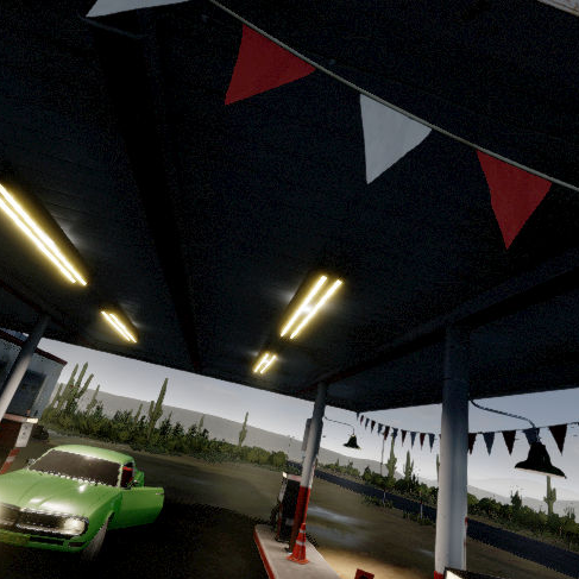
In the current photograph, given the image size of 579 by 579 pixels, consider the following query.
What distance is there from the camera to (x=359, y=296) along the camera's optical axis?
16.2 feet

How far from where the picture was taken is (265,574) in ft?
25.7

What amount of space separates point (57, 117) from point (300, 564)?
359 inches

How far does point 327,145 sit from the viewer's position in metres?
2.62

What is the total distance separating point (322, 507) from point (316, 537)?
8361 mm

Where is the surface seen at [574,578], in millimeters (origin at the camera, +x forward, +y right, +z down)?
(13315, 9905, 9971)

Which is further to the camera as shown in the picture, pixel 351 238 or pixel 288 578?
pixel 288 578

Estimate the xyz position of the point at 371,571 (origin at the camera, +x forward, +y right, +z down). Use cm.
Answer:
(948, 202, 684)

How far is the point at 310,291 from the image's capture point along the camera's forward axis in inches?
190

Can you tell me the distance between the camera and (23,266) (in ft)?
22.8

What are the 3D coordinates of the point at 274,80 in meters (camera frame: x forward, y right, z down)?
(1.33, -0.05, -0.75)

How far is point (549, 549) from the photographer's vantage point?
67.4 feet

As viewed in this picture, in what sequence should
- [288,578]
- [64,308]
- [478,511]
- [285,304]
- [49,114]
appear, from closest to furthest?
1. [49,114]
2. [285,304]
3. [288,578]
4. [64,308]
5. [478,511]

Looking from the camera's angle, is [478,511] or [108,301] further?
[478,511]

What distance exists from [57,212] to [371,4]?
4.35 meters

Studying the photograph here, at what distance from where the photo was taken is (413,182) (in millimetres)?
2770

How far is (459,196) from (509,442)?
5313 millimetres

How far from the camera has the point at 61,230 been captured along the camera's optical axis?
502 cm

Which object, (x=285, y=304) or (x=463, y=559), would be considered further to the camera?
(x=285, y=304)

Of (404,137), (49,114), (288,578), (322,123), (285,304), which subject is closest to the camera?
(404,137)

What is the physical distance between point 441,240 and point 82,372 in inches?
2125

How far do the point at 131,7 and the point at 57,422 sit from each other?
4899cm

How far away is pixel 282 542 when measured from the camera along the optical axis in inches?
382
